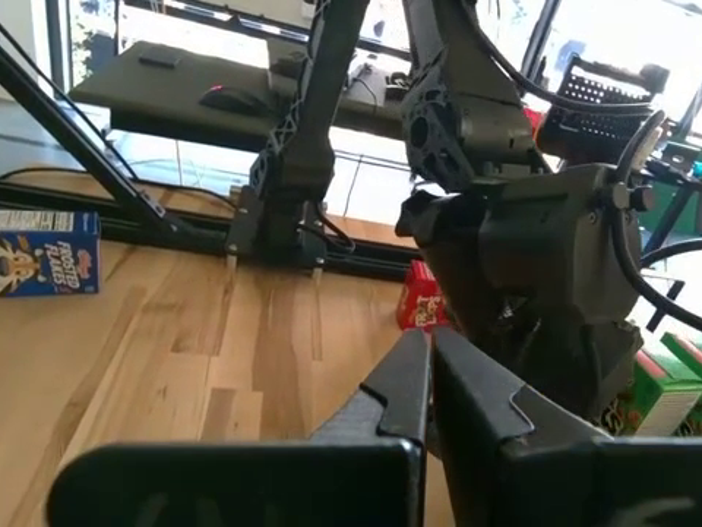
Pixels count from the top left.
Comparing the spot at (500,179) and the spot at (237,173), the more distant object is the spot at (237,173).
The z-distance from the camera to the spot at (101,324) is 46.7 centimeters.
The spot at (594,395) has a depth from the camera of 25.1 centimeters.
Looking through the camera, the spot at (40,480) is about 32.8 centimeters away.
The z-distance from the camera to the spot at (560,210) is 22.0 centimeters.
